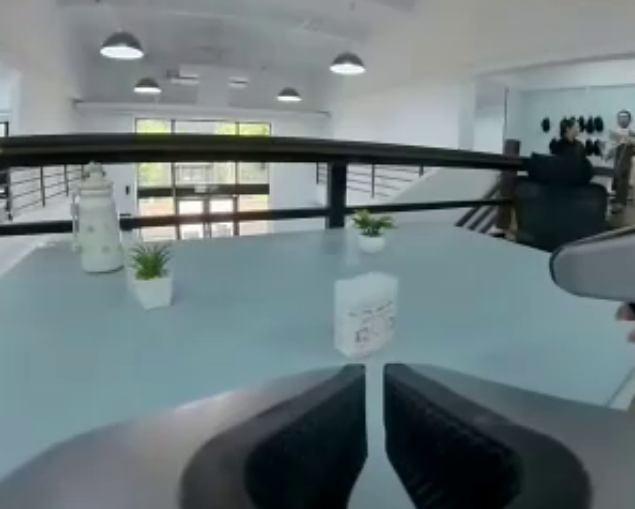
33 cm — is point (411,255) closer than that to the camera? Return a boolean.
False
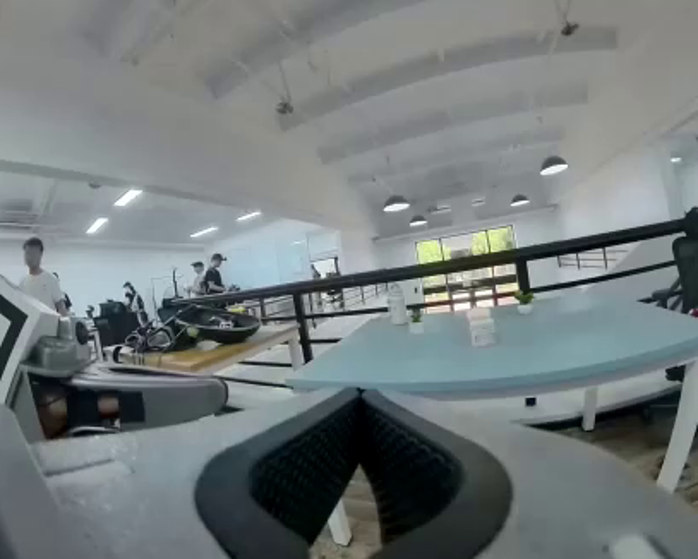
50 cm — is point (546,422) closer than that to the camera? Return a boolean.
False
